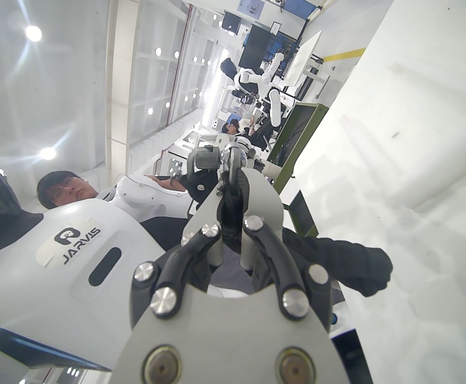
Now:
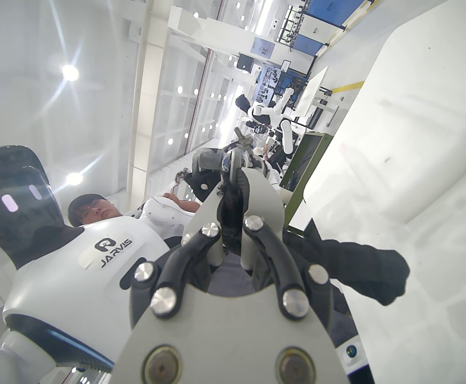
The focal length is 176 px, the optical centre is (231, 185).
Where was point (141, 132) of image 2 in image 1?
[117, 100]
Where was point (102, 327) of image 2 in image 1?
[73, 330]
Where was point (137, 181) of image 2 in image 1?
[116, 155]
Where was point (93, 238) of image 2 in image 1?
[53, 228]
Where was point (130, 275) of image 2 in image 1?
[102, 270]
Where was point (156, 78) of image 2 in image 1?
[130, 37]
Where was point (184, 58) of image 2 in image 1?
[163, 15]
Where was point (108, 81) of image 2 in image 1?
[75, 41]
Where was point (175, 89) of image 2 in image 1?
[153, 51]
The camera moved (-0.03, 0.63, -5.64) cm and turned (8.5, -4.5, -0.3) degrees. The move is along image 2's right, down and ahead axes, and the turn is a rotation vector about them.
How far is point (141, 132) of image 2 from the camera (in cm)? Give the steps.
Same point in image 1: (117, 100)
Lens distortion: too large to triangulate
Depth: about 433.8 cm
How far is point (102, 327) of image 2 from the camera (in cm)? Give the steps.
Same point in image 1: (73, 330)
Lens distortion: too large to triangulate
Depth: about 26.4 cm
